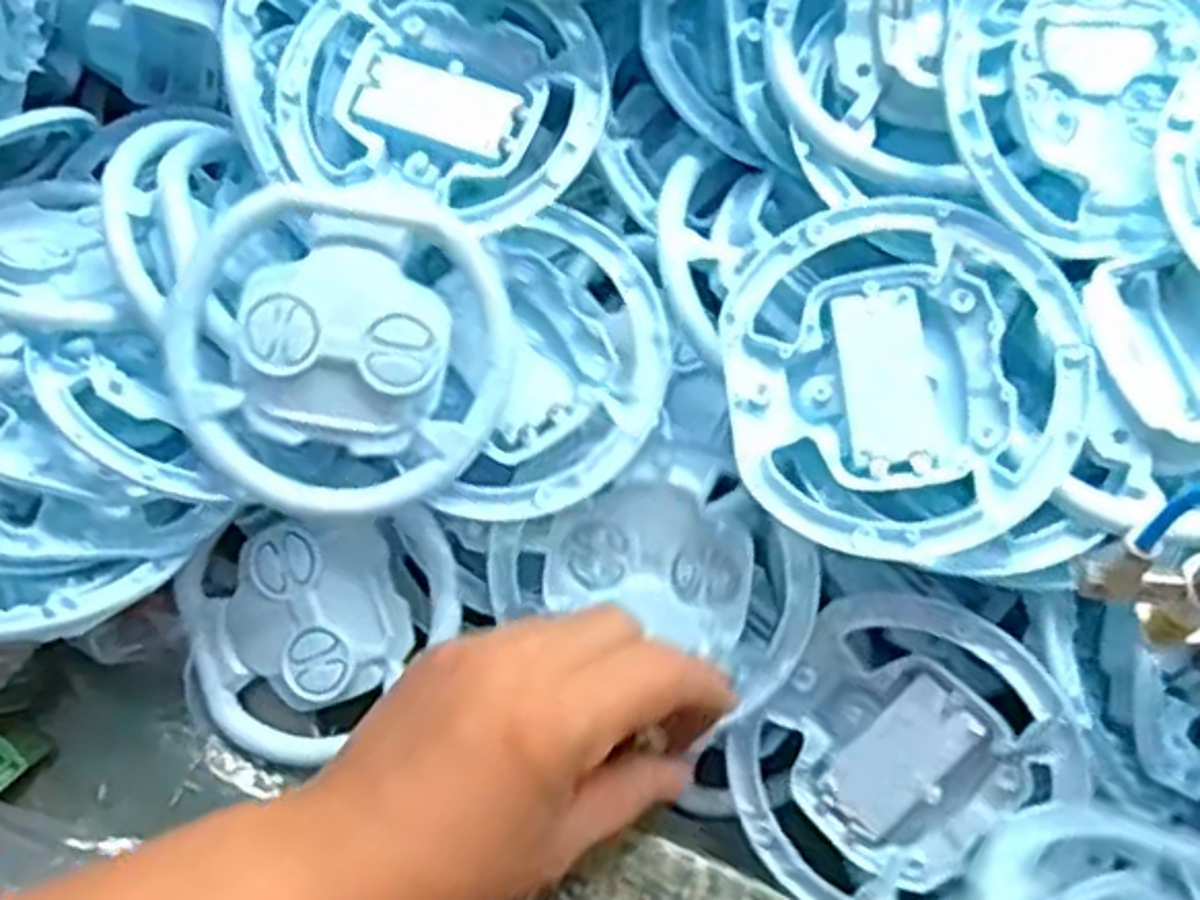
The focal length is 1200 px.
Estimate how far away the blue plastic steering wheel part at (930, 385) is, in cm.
35.9
